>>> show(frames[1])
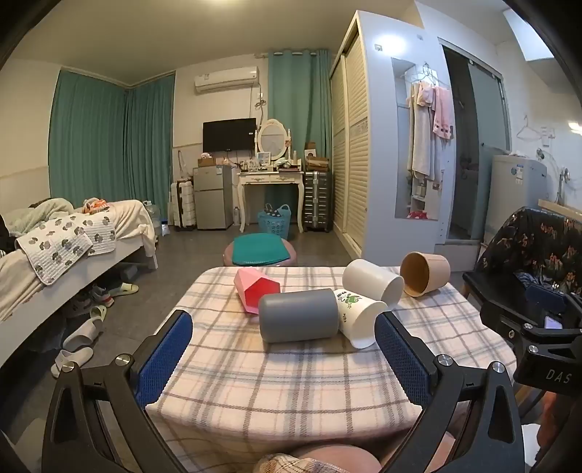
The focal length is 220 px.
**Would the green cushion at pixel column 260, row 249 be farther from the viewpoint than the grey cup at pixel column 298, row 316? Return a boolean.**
True

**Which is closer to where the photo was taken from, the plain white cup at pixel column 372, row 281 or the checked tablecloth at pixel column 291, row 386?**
The checked tablecloth, I think.

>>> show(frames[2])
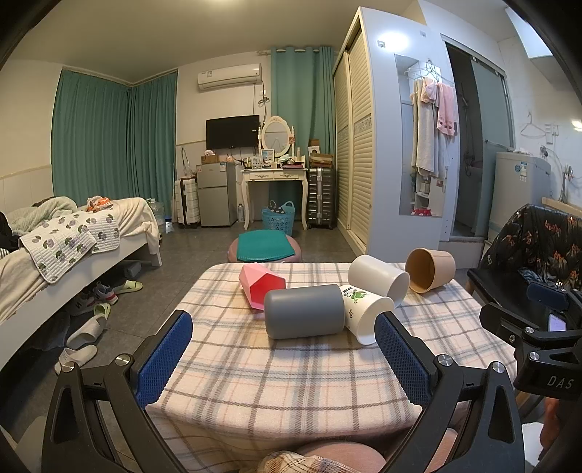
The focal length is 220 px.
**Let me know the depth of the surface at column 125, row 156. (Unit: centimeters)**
Close to 276.6 centimeters.

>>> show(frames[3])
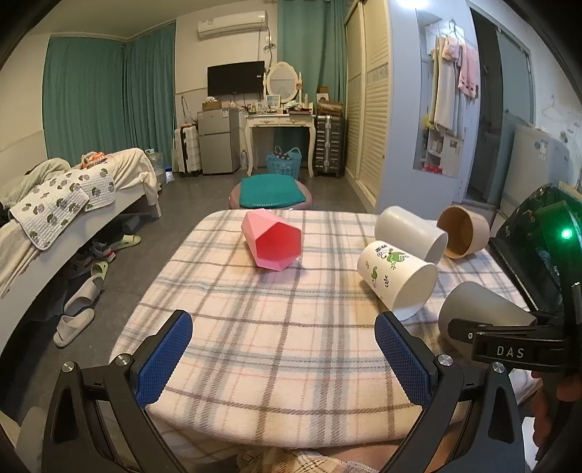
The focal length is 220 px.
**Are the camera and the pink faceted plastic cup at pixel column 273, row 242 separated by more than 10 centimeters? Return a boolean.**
True

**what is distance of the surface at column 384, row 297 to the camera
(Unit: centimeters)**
Estimated at 21.2 centimeters.

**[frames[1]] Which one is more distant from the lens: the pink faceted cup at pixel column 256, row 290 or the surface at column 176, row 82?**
It would be the surface at column 176, row 82.

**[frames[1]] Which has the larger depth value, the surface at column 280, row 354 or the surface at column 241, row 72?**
The surface at column 241, row 72 is the more distant one.

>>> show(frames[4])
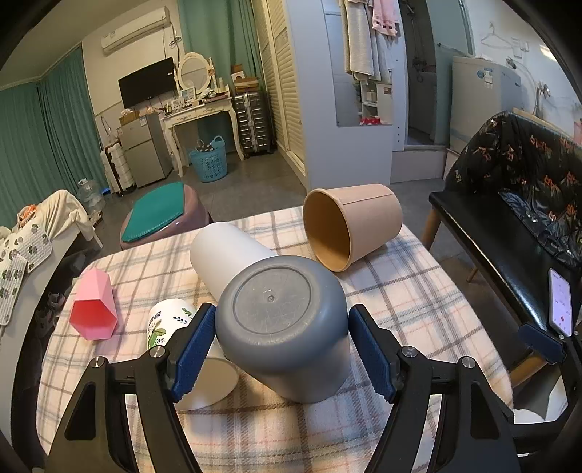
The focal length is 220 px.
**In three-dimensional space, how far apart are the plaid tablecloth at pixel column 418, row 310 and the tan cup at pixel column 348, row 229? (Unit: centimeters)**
approx 10.9 centimeters

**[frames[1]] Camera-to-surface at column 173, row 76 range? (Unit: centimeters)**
Maybe 235.0 centimeters.

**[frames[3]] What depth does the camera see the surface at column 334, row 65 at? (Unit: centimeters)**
Approximately 194.1 centimeters.

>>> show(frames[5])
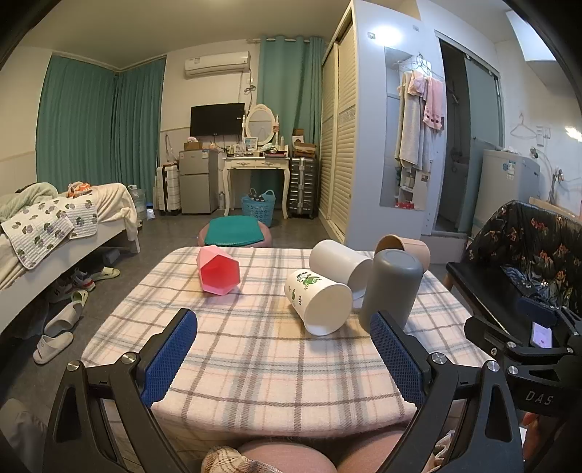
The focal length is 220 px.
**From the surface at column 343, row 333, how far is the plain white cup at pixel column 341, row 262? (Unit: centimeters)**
My estimate is 10.9 centimeters.

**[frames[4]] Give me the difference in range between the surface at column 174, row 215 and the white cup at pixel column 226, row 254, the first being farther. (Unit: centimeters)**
The surface at column 174, row 215 sits 31.1 centimeters further back.

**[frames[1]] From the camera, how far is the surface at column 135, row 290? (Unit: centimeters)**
I'd say 131.7 centimeters.

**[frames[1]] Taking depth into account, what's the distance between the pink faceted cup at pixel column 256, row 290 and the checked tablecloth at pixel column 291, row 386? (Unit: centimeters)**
It comes to 16.2 centimeters.

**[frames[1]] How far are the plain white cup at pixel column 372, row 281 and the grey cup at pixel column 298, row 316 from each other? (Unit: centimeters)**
Somewhere around 14.9 centimeters.

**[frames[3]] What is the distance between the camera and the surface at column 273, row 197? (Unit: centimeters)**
Approximately 62.8 centimeters.

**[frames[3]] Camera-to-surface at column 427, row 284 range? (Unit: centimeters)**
I'd estimate 20.6 centimeters.

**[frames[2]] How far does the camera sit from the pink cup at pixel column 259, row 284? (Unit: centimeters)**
I'd estimate 34.4 centimeters.

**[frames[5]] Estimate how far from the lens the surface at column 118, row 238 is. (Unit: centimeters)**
Somewhere near 146.9 centimeters.

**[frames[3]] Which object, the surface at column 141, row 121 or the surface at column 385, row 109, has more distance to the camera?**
That would be the surface at column 141, row 121.

